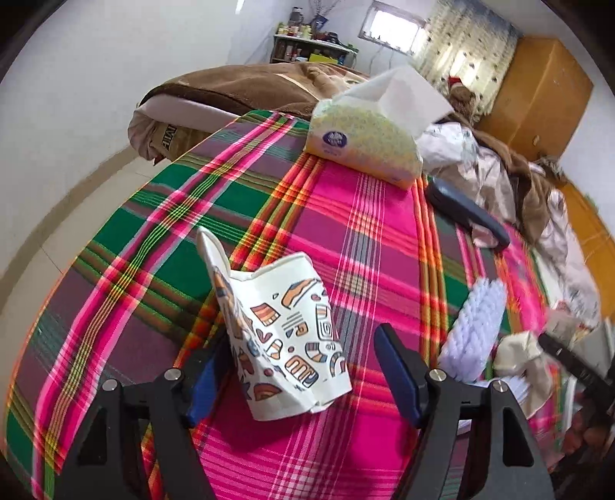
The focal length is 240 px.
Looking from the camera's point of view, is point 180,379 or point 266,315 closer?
point 180,379

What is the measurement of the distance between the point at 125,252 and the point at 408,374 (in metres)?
0.174

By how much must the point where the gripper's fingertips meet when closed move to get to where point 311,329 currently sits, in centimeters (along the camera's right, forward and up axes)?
(0.3, -2.8, 0.6)

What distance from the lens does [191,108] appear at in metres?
0.351

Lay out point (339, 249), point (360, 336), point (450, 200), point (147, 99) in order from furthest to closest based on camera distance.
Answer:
1. point (147, 99)
2. point (450, 200)
3. point (339, 249)
4. point (360, 336)

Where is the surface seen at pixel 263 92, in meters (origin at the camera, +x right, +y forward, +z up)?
(-0.080, 0.377, 0.344)

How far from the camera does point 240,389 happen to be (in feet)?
0.341

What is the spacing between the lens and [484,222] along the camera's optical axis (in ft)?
0.764

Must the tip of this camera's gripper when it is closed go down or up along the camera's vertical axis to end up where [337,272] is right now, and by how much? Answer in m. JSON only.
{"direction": "up", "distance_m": 0.030}

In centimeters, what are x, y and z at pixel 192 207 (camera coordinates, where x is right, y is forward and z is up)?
(-8.5, 16.2, 4.4)

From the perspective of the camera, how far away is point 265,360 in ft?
0.272

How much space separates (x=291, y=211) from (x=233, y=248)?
59 mm

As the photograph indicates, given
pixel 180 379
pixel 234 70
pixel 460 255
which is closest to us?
pixel 180 379

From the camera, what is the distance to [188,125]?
1.266 feet

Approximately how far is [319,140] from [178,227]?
6.50 inches

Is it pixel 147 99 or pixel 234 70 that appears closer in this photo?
pixel 147 99

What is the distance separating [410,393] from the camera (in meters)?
0.068

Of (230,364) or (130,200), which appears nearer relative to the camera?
(230,364)

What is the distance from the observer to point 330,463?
0.090 meters

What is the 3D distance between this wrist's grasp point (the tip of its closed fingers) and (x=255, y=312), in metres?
0.037

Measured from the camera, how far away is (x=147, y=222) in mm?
143

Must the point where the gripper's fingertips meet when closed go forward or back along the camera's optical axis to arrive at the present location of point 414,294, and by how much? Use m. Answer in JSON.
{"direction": "forward", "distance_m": 0.036}

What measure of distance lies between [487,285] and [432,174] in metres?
0.402

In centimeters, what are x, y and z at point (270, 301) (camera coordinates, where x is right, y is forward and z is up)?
(-1.5, 10.7, -1.7)

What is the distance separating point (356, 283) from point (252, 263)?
71 mm

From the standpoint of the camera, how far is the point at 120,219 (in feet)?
0.455

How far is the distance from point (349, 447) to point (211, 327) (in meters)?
0.100
